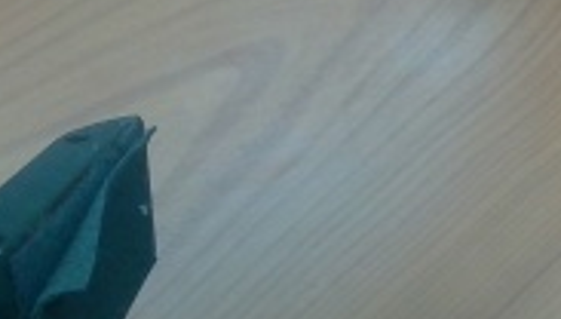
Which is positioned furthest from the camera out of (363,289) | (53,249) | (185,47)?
(185,47)

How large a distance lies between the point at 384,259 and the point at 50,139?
0.093 meters

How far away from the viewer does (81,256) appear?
0.080m

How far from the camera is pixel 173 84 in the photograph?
0.188 m

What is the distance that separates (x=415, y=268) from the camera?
0.161 metres

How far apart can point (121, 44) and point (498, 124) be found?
109mm

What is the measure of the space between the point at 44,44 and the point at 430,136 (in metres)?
0.113

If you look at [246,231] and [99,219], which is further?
[246,231]

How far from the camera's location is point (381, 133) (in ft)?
0.587

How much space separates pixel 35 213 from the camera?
7.5 cm

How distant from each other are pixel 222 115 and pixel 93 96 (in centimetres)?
3.6

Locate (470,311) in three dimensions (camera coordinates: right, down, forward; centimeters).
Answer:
(4.5, 3.6, 15.6)

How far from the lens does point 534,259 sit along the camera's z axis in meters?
0.161

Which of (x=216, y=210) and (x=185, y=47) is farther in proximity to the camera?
(x=185, y=47)

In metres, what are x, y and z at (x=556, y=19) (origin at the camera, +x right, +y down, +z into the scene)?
(0.085, -0.043, 0.196)

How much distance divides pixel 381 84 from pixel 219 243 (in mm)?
64

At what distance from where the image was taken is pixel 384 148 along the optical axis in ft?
0.581

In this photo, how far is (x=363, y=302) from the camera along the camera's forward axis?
15.8 cm

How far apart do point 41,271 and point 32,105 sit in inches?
4.82

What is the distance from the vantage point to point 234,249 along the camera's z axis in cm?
16.5

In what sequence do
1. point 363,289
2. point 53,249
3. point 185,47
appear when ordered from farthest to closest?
point 185,47 > point 363,289 > point 53,249

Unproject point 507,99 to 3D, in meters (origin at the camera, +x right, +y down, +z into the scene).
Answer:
(0.064, -0.017, 0.183)
